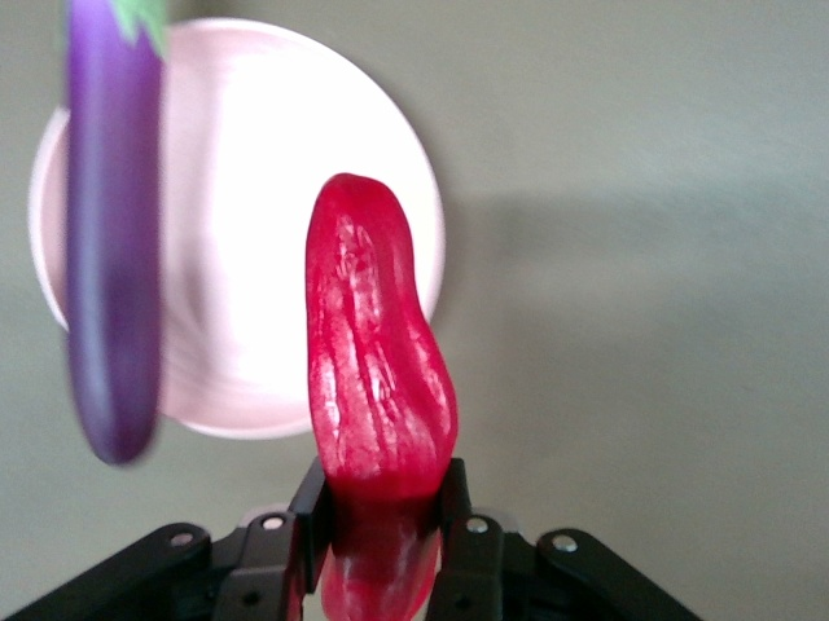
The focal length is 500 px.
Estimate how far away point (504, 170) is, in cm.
26.0
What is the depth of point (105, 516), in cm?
29.5
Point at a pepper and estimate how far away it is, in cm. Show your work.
Position in the image: (381, 393)
Edge pixels: (310, 401), (454, 391)
Size in pixels = √((454 - 310)² + (401 - 391)²) = 144 px
True size ≈ 3.6 cm
Distance from the camera = focal length × true size / size in pixels = 500 × 3.6 / 144 = 12.5 cm
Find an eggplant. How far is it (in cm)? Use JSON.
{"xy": [117, 64], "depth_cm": 19.5}
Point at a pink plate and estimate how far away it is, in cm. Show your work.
Position in the image: (268, 113)
Edge pixels: (301, 431), (303, 37)
Size in pixels = √((303 - 301)² + (431 - 37)²) = 394 px
True size ≈ 18.7 cm
Distance from the camera = focal length × true size / size in pixels = 500 × 18.7 / 394 = 23.7 cm
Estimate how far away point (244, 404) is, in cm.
26.8
